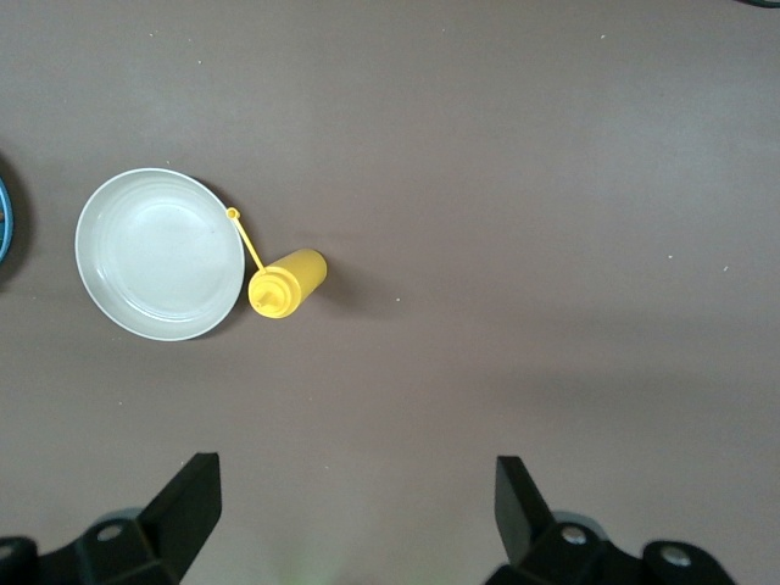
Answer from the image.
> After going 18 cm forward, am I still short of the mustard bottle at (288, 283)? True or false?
true
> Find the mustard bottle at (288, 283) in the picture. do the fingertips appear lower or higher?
lower
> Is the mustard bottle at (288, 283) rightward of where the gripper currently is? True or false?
false
